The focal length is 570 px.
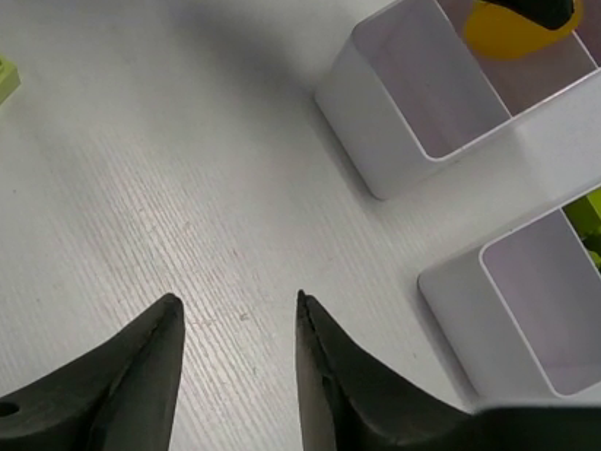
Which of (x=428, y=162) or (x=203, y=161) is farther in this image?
(x=203, y=161)

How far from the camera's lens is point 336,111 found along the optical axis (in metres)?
0.381

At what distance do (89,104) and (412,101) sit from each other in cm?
20.8

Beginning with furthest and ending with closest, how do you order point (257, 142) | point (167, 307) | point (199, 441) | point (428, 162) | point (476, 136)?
1. point (257, 142)
2. point (476, 136)
3. point (428, 162)
4. point (199, 441)
5. point (167, 307)

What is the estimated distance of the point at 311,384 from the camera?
109 millimetres

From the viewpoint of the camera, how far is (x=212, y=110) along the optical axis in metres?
0.373

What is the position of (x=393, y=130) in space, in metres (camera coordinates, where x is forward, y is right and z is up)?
(0.341, 0.054, 0.055)

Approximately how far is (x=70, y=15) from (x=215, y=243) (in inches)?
6.87

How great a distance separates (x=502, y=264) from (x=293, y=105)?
0.172 m

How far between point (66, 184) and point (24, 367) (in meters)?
0.106

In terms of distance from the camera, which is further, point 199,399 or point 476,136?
point 476,136

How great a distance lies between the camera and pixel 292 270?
0.358 metres

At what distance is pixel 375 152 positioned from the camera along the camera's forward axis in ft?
1.199

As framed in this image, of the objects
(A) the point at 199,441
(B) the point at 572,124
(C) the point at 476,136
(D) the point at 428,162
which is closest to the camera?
(A) the point at 199,441

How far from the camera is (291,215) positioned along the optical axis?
36.9 centimetres

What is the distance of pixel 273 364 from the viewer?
0.337 meters

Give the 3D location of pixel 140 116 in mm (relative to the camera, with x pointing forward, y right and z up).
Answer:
(356, -101, 69)

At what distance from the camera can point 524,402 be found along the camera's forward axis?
1.103ft

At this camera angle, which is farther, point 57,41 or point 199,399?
point 57,41

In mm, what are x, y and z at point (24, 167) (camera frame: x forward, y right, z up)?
(323, -161, 34)

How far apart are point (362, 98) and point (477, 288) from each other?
5.15 inches

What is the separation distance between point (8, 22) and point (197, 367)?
242mm

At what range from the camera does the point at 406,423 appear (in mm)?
71
